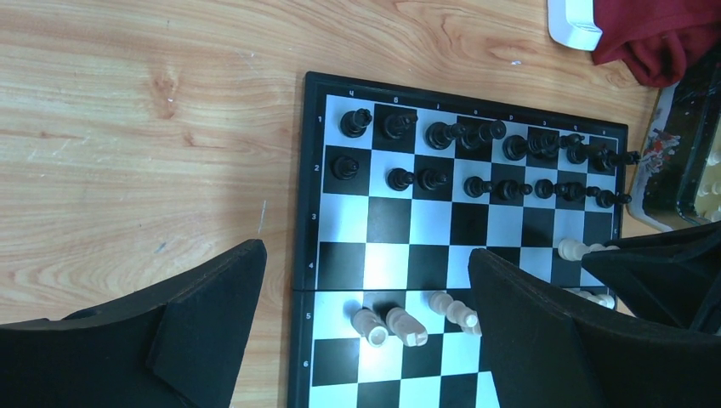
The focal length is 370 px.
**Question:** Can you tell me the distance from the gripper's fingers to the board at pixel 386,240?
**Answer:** 0.104m

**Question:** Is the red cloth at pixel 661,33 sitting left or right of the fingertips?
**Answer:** Right

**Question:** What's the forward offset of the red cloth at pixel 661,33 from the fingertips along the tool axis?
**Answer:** 0.213m

